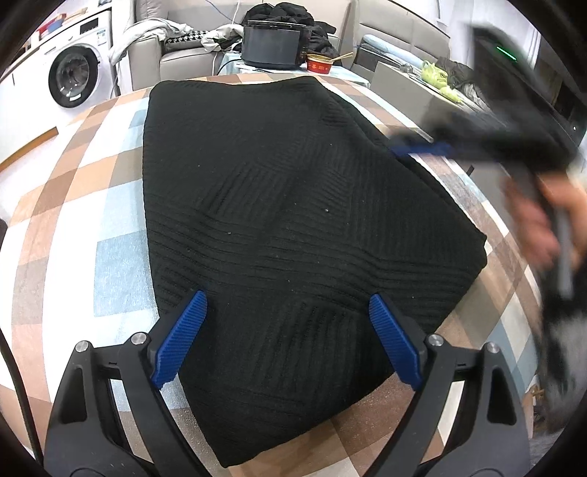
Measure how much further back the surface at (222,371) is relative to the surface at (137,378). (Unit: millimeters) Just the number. 47
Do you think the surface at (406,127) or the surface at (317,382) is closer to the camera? surface at (317,382)
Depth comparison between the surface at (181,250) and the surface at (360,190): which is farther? surface at (360,190)
